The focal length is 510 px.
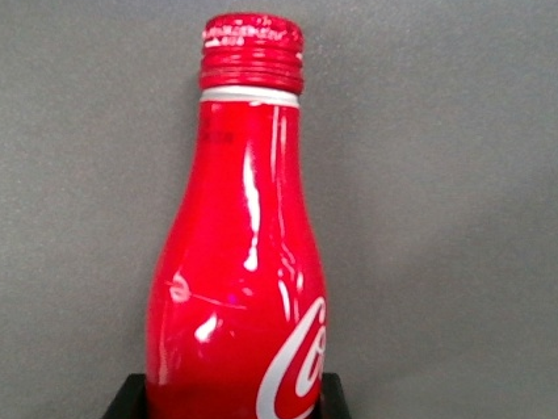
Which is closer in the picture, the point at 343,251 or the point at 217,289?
the point at 217,289

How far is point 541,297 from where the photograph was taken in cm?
17.6

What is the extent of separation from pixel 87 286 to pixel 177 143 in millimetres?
56

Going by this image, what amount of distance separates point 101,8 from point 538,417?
20.3cm

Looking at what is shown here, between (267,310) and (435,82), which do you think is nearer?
(267,310)

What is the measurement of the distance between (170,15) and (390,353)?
13.3 cm

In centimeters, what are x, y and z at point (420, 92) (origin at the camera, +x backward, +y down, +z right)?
(-16.6, -3.8, 4.6)

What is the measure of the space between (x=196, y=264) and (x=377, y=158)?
0.248ft

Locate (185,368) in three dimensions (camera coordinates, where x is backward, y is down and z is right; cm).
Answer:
(-11.9, 3.8, -2.2)

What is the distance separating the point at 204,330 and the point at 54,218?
74 millimetres

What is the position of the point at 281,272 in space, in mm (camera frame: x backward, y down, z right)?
(-121, 15, 1)

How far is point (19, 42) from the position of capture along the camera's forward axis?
15.5 centimetres

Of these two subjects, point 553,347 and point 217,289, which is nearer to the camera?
point 217,289

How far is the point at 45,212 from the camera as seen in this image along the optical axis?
160 mm

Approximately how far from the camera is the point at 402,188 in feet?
0.552

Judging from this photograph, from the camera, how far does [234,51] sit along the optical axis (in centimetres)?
12.2

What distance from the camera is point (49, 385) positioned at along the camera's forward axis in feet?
0.541

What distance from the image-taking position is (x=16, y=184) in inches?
6.24

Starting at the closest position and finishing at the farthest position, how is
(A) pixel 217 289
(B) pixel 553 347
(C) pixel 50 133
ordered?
(A) pixel 217 289
(C) pixel 50 133
(B) pixel 553 347

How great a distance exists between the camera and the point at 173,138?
0.161 meters

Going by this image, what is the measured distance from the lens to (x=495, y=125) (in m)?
0.169

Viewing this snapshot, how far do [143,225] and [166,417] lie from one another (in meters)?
0.062

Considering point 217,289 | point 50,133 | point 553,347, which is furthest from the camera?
point 553,347
